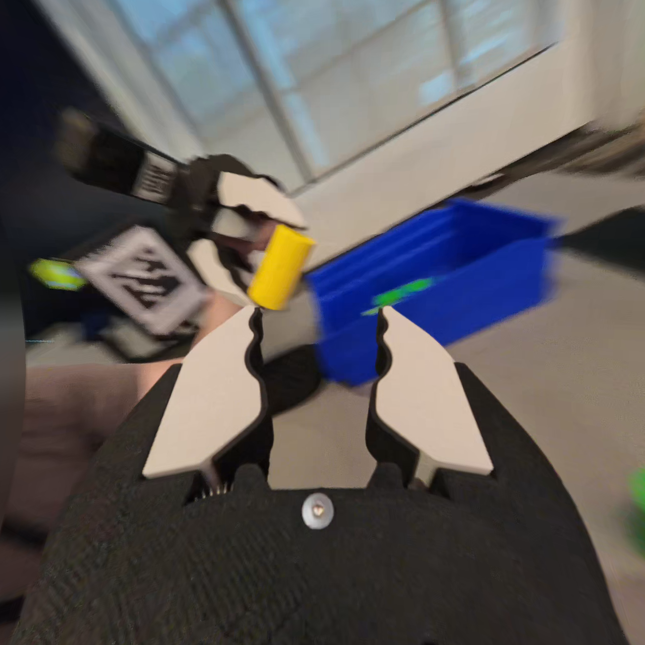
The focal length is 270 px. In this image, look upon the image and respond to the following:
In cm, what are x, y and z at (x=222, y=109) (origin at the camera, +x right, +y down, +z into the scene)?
(-84.6, -180.8, 229.2)

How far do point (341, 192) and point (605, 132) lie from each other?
2.254m

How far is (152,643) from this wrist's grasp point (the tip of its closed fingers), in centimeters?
12.1

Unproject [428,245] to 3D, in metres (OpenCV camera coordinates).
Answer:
(0.184, -0.133, 0.471)

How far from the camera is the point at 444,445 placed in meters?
0.065

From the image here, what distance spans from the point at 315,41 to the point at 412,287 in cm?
274.0

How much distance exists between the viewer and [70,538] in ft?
0.164

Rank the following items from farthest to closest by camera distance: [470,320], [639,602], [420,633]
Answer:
1. [470,320]
2. [639,602]
3. [420,633]

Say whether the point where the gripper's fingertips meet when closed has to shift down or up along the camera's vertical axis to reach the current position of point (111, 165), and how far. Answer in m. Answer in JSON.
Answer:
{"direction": "up", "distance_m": 0.110}

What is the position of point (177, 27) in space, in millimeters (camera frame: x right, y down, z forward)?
(-1089, -2222, 2037)

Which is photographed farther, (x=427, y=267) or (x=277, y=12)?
(x=277, y=12)

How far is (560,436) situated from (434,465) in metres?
0.240

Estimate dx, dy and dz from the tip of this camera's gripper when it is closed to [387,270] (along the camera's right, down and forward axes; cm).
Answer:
(11.9, -8.7, 34.3)

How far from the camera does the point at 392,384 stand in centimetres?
8.3

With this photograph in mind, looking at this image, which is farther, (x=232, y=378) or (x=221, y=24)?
(x=221, y=24)

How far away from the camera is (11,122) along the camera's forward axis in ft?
3.391

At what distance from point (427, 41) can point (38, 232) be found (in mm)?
2993

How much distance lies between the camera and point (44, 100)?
1.013 m

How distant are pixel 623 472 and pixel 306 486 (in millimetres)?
262

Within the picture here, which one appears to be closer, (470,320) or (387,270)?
(470,320)

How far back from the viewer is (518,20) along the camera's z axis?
2159 millimetres

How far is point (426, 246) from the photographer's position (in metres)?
0.471

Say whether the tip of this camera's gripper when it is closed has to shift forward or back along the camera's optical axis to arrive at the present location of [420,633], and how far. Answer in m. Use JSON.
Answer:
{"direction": "back", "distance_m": 0.108}

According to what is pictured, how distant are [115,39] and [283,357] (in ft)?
9.902

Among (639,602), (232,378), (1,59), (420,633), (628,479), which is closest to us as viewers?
(420,633)

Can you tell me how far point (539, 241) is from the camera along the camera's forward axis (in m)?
0.275

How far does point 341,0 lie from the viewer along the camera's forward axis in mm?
2035
